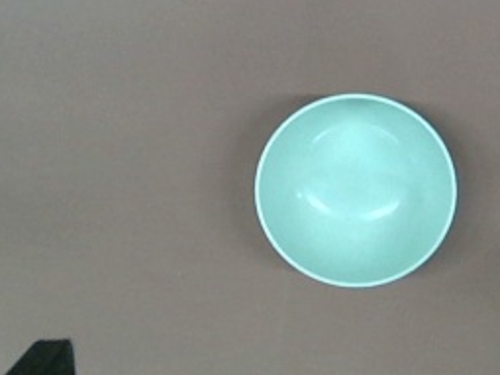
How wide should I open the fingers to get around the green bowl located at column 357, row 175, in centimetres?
13.7 centimetres
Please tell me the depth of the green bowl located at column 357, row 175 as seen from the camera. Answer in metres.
0.547 metres
